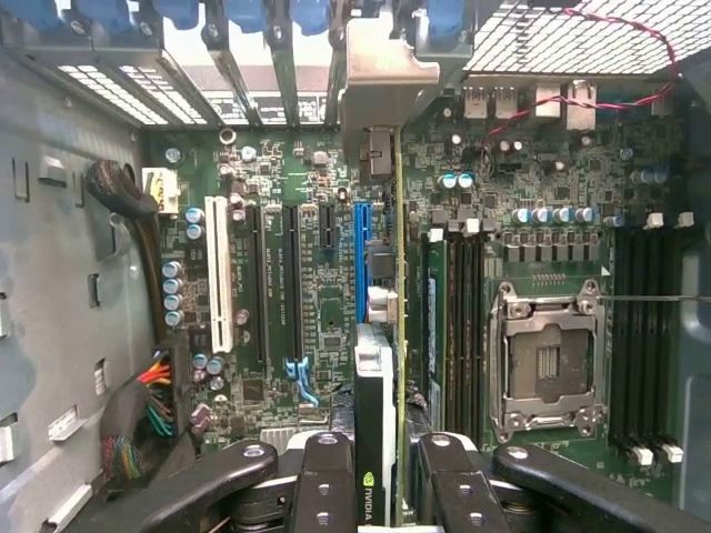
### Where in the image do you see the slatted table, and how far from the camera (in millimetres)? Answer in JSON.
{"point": null, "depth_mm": null}

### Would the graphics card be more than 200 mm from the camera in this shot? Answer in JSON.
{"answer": false}

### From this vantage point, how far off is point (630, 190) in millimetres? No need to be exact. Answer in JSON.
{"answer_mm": 270}

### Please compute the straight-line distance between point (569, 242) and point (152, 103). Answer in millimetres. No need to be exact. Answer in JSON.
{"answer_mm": 242}

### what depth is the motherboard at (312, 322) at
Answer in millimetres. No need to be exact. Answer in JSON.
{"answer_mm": 259}

